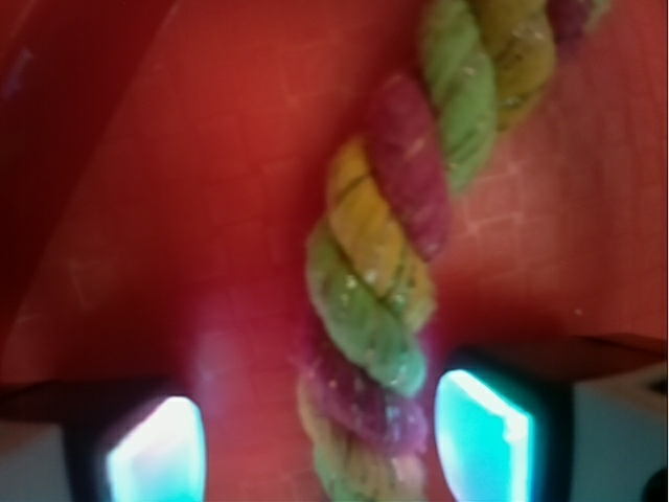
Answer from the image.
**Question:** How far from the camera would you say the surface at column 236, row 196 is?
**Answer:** Approx. 2 in

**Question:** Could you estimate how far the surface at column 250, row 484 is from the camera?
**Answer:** Approx. 3 in

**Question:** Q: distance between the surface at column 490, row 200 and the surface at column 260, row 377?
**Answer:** Approx. 2 in

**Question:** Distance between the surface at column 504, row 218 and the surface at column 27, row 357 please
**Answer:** Approx. 4 in

